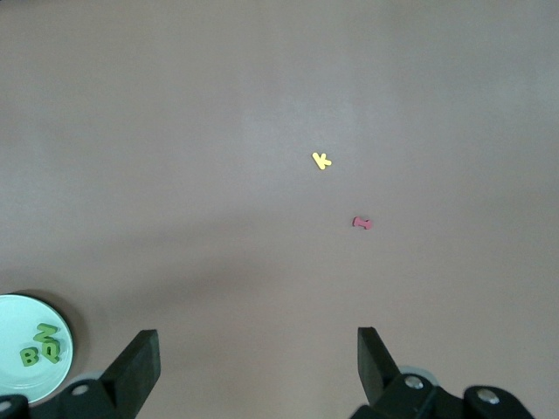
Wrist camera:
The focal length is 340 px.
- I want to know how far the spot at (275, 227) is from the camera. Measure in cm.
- 61.4 centimeters
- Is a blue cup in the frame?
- nope
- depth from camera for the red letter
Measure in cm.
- 62.2 centimeters
